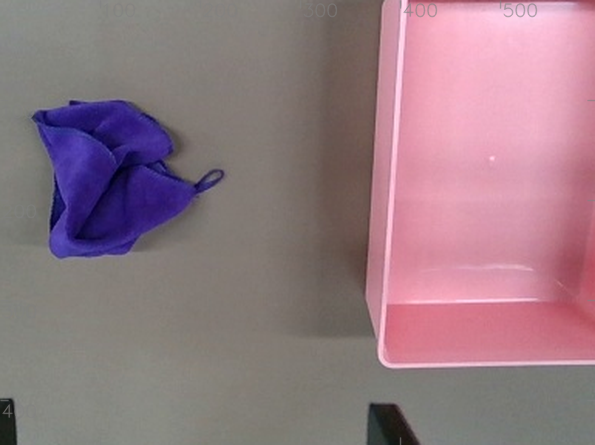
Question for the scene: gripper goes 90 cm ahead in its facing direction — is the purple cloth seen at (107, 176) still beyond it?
No
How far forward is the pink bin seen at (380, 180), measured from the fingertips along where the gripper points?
36.4 cm
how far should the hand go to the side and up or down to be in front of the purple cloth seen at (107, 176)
Left by 9.6 cm; up by 3.7 cm
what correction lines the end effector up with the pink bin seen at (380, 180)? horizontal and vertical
Right by 14.0 cm; up by 3.3 cm
